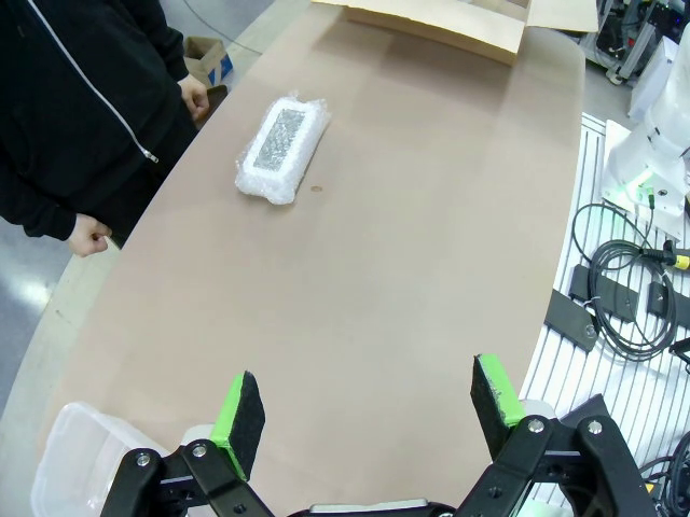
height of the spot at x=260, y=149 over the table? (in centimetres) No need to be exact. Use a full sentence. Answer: Measured up from the table, the spot at x=260, y=149 is at 5 cm.
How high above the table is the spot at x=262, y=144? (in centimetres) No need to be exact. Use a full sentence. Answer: Relative to the table, the height of the spot at x=262, y=144 is 5 cm.
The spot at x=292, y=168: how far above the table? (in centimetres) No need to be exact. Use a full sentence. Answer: Relative to the table, the height of the spot at x=292, y=168 is 4 cm.
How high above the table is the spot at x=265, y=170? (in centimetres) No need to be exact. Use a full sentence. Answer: The spot at x=265, y=170 is 5 cm above the table.
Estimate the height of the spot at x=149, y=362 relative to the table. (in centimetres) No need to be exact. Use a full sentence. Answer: Relative to the table, the height of the spot at x=149, y=362 is 0 cm.
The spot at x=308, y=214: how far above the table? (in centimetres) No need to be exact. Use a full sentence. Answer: Relative to the table, the height of the spot at x=308, y=214 is 0 cm.
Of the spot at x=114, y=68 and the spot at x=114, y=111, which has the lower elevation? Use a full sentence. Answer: The one that's lower is the spot at x=114, y=111.
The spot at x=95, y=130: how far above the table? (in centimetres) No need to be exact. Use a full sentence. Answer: The spot at x=95, y=130 is 9 cm above the table.
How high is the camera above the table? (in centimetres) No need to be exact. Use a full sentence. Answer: The lens's height over the table is 47 cm.
